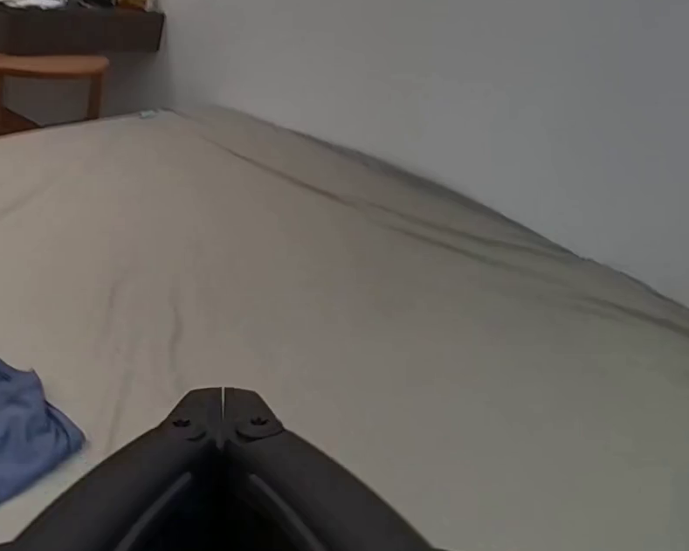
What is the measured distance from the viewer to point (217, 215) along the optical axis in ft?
2.808

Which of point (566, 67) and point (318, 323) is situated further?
point (566, 67)

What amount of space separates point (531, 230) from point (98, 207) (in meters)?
1.064

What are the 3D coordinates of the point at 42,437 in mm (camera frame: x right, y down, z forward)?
(-265, 161, 385)

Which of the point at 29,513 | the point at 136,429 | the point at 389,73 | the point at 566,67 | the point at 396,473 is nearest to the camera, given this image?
the point at 29,513

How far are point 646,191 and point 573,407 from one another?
0.740 m

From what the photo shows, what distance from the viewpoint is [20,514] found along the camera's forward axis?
1.041 feet

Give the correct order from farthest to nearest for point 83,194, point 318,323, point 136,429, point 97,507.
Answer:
1. point 83,194
2. point 318,323
3. point 136,429
4. point 97,507

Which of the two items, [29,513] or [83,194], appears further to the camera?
[83,194]

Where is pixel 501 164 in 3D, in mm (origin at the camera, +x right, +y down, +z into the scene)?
(423, -275, 1263)

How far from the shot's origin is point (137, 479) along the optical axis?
0.251 ft

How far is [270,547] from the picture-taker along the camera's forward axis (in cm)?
8.1

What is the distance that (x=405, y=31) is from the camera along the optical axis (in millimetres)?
1209

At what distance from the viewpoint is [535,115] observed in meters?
1.182

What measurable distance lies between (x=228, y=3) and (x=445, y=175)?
2.783 feet

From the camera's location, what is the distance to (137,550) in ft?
0.215

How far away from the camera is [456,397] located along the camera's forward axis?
0.646 meters

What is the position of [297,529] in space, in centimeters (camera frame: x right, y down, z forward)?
(-0.6, 4.1, 7.4)

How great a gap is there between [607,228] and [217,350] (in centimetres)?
108.5

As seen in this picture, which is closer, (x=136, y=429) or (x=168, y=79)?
(x=136, y=429)

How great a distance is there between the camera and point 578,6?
1035mm

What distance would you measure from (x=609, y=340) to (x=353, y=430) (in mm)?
621

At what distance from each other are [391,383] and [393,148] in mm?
870
